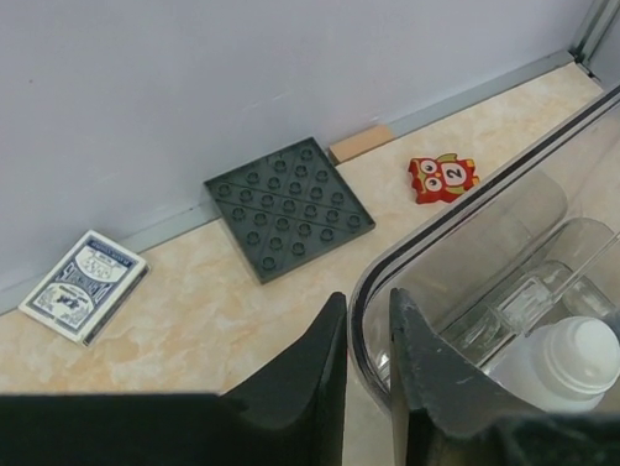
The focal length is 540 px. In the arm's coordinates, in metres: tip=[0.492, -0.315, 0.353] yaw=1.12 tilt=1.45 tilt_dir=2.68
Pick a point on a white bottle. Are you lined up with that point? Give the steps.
White bottle: at (558, 368)
Going straight down, the gripper lands at: (368, 307)
Offset right in the picture ≈ 0.089 m
Offset up in the picture ≈ 0.012 m, after correcting for the viewing angle (in raw pixels, the point is below the landing spot)
Picture right, in the arm's axes = (cos(yaw), sin(yaw)) = (cos(1.12), sin(1.12)) = (0.436, 0.900)
Picture up, in the arm's axes = (-sin(yaw), cos(yaw)) = (-0.900, 0.436)
Move = offset right × picture right + offset up × picture up = 0.089 × (0.436, 0.900) + 0.012 × (-0.900, 0.436) = (0.028, 0.085) m
New position = tip + move = (0.492, -0.315) + (0.028, 0.085) = (0.520, -0.230) m
Distance to move = √(0.028² + 0.085²) = 0.089 m
Lined up (within 0.02 m)? 0.089 ≥ 0.02, so no
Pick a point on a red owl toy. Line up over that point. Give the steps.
Red owl toy: at (446, 174)
Going straight down, the gripper lands at: (368, 307)
Offset right in the picture ≈ 0.110 m
Offset up in the picture ≈ 0.303 m
Picture right, in the arm's axes = (cos(yaw), sin(yaw)) = (cos(1.12), sin(1.12)) = (0.436, 0.900)
Picture up, in the arm's axes = (-sin(yaw), cos(yaw)) = (-0.900, 0.436)
Move = offset right × picture right + offset up × picture up = 0.110 × (0.436, 0.900) + 0.303 × (-0.900, 0.436) = (-0.225, 0.231) m
New position = tip + move = (0.492, -0.315) + (-0.225, 0.231) = (0.267, -0.084) m
Distance to move = √((-0.225)² + 0.231²) = 0.322 m
Lined up before the move (within 0.02 m)? 0.322 ≥ 0.02, so no
